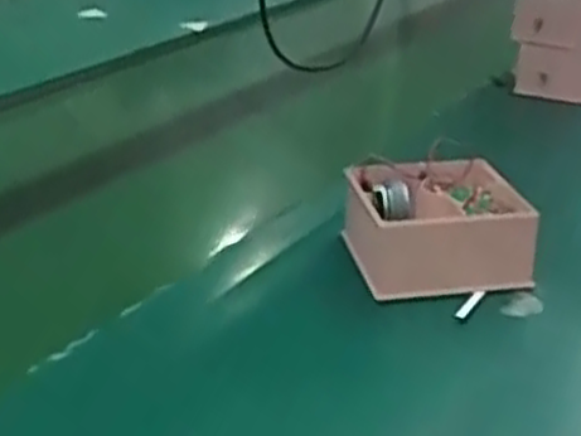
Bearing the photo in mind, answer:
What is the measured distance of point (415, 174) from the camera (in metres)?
0.647

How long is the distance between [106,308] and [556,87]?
551 mm

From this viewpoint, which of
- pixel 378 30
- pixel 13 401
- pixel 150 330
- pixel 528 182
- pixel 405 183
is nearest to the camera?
pixel 13 401

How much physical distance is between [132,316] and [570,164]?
49.5cm

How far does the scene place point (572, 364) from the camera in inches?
23.82

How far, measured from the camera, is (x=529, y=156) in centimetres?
92.3

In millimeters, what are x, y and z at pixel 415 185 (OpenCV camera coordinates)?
(81, -21, 636)

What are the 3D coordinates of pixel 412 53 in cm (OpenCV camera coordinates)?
(21.4, -28.7, 172.3)

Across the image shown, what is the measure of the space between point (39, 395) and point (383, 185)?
9.72 inches

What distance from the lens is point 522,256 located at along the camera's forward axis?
0.587m

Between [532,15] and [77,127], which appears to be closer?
[532,15]

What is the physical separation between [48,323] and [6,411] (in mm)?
54

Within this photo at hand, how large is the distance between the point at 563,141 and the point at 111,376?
0.531 m

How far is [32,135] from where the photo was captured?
1866 mm

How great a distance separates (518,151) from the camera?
0.926 m

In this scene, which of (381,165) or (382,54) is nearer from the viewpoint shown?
(381,165)

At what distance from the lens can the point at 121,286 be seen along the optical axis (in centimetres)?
58.6

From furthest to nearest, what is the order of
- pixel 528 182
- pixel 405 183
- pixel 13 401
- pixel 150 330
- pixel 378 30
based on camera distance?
1. pixel 378 30
2. pixel 528 182
3. pixel 405 183
4. pixel 150 330
5. pixel 13 401

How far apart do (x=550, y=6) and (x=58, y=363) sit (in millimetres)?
603

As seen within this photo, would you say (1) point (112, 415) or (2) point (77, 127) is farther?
(2) point (77, 127)

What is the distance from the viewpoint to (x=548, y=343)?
598mm

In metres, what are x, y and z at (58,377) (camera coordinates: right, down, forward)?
(-0.124, 0.086, 0.532)

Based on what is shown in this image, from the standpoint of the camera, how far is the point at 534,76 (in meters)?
0.950
